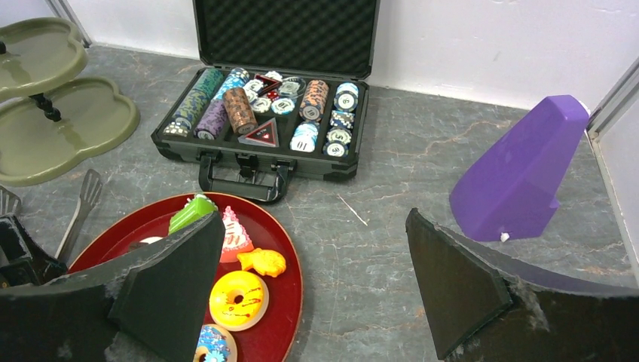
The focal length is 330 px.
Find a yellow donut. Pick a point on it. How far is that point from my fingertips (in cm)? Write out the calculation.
Where the fingertips would meet: at (314, 219), depth ≈ 15.0 cm
Yellow donut: at (238, 301), depth ≈ 38.6 cm
Forward = object depth − fingertip depth = 38.6 − 15.0 = 23.6 cm
Right of the fingertips ≈ -9.3 cm
Down from the fingertips ≈ 12.5 cm
Distance = √(forward² + right² + down²) = √(23.6² + (-9.3)² + 12.5²) = 28.3 cm
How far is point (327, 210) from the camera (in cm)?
48.5
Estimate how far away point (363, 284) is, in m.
0.414
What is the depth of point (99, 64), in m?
0.752
